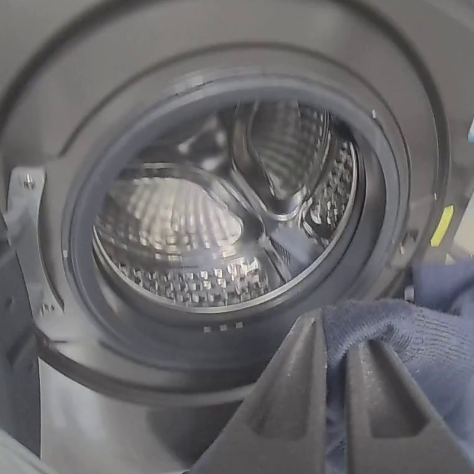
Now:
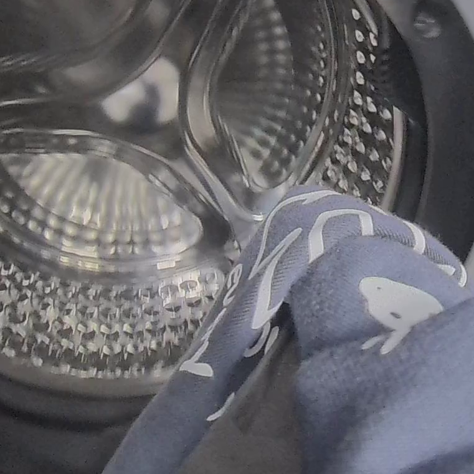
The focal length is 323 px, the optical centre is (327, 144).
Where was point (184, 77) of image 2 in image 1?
[229, 124]
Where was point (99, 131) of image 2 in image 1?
[174, 161]
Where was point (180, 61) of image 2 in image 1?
[226, 117]
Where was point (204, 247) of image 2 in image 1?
[246, 239]
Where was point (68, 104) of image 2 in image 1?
[156, 148]
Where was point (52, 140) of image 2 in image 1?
[144, 171]
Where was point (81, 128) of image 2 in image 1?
[165, 163]
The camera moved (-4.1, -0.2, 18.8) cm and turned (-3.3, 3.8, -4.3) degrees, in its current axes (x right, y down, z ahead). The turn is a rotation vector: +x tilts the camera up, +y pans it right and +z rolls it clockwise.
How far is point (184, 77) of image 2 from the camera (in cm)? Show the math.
Match in image 1: (229, 124)
Lens distortion: too large to triangulate
Depth ≈ 32.3 cm
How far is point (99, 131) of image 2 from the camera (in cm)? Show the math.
Match in image 1: (174, 161)
Lens distortion: too large to triangulate
Depth ≈ 30.1 cm
